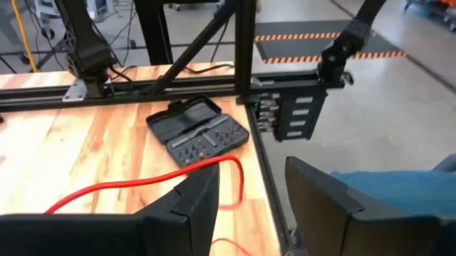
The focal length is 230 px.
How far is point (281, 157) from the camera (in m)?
1.383
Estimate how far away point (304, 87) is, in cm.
60.9
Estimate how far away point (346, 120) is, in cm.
161.6
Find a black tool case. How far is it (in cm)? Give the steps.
Pixel: (198, 132)
Endpoints: (167, 147), (223, 113)
Span in pixels = sqrt((223 - 167)^2 + (147 - 113)^2) = 66 px
True span: about 14.7 cm
Depth = focal length * true span / span in pixels = 230 * 14.7 / 66 = 51.2 cm
